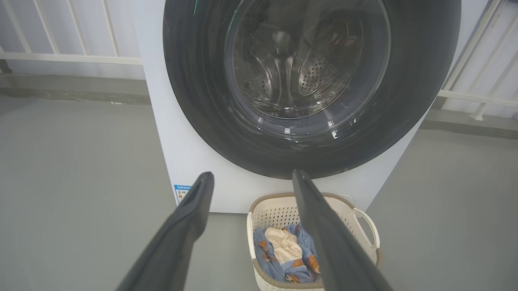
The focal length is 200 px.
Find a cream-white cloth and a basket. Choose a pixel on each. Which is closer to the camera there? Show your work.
Cream-white cloth: pixel (281, 239), depth ≈ 49.0 cm
Basket: pixel (274, 210), depth ≈ 55.9 cm
Depths: 49.0 < 55.9
Closer: cream-white cloth
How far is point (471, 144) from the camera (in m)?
1.141
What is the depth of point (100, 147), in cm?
81.8
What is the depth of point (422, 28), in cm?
30.4
